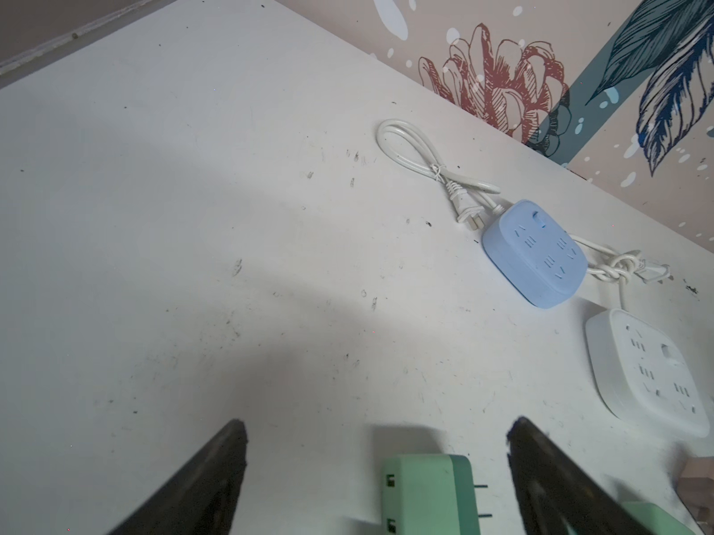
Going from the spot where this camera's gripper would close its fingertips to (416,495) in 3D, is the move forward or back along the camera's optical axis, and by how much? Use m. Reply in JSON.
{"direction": "forward", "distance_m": 0.056}

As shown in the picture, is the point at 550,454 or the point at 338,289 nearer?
the point at 550,454

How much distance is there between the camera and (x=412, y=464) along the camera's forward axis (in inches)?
6.24

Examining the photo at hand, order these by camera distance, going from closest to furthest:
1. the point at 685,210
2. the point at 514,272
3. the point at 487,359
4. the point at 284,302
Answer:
the point at 284,302 → the point at 487,359 → the point at 514,272 → the point at 685,210

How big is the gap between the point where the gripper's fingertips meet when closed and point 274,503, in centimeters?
9.7

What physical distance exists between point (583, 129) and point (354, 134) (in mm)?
399

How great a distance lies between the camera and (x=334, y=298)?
222mm

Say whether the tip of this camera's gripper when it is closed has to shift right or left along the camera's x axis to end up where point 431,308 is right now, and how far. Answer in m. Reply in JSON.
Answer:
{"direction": "right", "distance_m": 0.056}

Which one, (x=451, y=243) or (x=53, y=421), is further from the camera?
(x=451, y=243)

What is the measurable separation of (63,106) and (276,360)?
0.749 ft

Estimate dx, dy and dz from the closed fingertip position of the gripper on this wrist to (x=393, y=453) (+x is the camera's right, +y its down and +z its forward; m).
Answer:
(0.017, 0.056, 0.088)

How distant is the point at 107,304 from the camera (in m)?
0.174

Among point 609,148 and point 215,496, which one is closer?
point 215,496

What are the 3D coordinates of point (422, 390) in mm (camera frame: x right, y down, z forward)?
(46, 80, 209)

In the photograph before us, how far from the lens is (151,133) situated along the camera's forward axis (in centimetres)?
23.9

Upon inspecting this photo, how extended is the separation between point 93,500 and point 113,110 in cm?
23.9

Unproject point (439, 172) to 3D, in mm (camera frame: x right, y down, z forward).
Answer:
(92, -99, 327)

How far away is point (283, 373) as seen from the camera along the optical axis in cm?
18.6

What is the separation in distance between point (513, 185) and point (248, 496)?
0.411 metres

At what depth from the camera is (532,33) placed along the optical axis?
15.30 inches

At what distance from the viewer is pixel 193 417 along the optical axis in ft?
0.531

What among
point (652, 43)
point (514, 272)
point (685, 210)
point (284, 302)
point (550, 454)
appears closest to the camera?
point (550, 454)

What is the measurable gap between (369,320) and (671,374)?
289 mm

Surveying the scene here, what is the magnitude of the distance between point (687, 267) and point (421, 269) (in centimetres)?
52.5

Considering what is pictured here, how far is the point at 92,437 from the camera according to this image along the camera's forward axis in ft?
0.483

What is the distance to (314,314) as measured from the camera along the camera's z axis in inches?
8.28

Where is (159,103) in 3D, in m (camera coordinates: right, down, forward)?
(-0.161, -0.126, 0.256)
